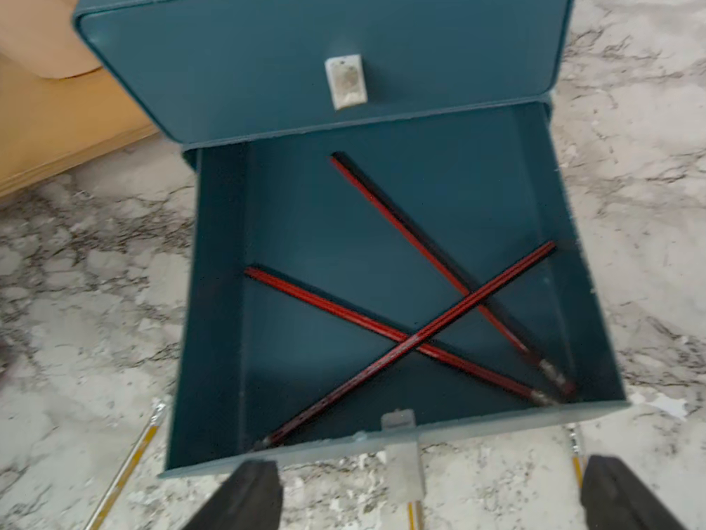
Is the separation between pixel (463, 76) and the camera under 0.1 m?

No

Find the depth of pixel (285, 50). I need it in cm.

18.8 cm from the camera.

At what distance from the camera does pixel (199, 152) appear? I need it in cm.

Pixel (199, 152) sits about 25.4 cm away.

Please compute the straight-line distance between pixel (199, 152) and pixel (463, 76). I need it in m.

Roughly 0.141 m.

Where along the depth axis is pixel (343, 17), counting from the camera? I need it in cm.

Somewhere near 17.4 cm.

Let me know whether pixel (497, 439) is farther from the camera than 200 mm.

Yes

